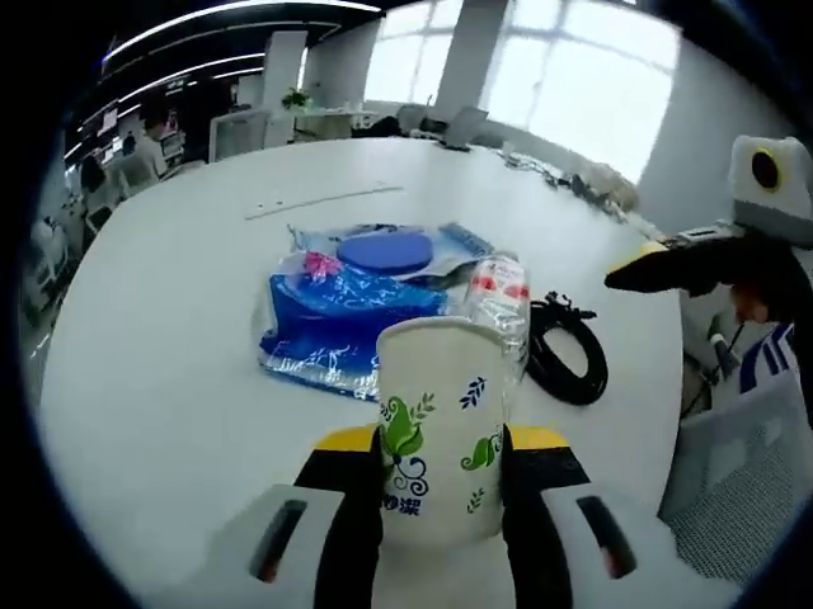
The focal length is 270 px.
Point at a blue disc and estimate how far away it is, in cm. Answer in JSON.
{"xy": [396, 253], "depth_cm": 28.1}
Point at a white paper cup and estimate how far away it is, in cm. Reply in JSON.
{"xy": [441, 373], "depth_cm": 8.9}
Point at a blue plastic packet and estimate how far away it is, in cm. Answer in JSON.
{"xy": [334, 307], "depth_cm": 18.1}
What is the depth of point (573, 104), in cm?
157.5
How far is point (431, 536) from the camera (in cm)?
7.2
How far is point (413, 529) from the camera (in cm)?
7.4
